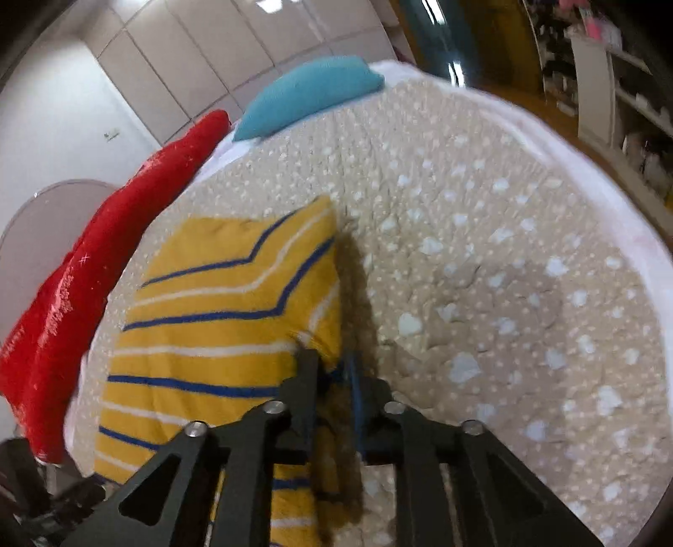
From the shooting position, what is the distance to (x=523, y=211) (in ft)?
0.566

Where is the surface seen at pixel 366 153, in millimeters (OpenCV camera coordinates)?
(49, -192, 327)

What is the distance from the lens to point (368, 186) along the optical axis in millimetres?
280

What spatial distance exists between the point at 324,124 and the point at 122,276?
0.640 metres

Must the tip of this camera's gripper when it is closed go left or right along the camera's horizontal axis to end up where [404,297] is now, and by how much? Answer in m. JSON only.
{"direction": "right", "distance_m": 0.052}

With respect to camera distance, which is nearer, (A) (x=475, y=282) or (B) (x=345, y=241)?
(A) (x=475, y=282)

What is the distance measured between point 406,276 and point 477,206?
9.7 centimetres

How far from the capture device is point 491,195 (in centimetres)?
19.6

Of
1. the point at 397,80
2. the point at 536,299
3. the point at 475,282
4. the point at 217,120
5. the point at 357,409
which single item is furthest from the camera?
the point at 217,120

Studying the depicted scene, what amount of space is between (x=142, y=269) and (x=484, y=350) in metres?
0.645

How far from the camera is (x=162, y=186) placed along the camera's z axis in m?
0.675

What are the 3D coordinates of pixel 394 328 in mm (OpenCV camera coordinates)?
(43, 27, 176)

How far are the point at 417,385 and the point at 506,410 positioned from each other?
0.060 m

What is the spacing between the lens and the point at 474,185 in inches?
8.33

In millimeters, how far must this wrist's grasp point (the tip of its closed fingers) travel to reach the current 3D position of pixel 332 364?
4

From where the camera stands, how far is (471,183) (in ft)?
0.703

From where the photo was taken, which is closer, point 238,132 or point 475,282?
point 475,282

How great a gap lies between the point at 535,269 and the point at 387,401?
15.2 centimetres

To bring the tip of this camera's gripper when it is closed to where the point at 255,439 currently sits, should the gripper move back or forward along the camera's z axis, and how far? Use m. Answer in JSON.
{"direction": "back", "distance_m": 0.066}

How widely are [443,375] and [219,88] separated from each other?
7.576ft

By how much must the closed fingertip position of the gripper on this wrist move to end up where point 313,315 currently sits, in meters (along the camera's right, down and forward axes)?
(-0.011, -0.023, 0.013)

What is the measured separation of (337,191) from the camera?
0.982ft

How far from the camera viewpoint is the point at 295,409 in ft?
0.271

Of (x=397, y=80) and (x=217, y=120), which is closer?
(x=397, y=80)

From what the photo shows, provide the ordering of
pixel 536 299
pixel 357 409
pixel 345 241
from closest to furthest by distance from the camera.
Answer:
pixel 357 409 → pixel 536 299 → pixel 345 241

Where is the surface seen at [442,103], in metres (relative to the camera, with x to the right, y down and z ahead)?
(0.187, -0.314, 0.325)

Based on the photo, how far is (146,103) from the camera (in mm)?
1377
